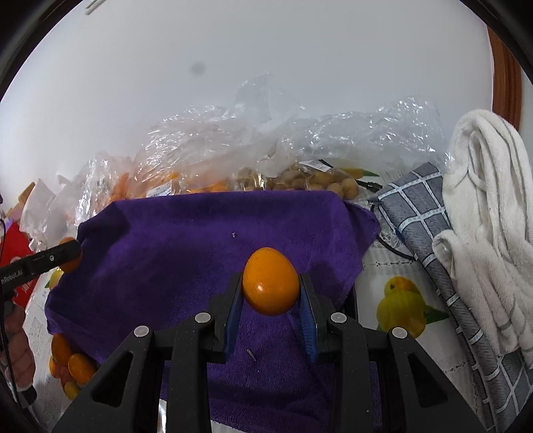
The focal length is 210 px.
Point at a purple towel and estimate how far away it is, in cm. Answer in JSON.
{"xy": [156, 257], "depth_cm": 21.0}
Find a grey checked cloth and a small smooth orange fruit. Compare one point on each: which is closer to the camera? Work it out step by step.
Grey checked cloth: pixel (411, 205), depth: about 17.5 cm
Small smooth orange fruit: pixel (270, 284), depth: about 10.4 cm
Compare the depths: 10.4 < 17.5
Closer: small smooth orange fruit
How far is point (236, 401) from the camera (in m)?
0.102
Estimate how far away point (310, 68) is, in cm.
22.4
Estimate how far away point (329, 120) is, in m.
0.184
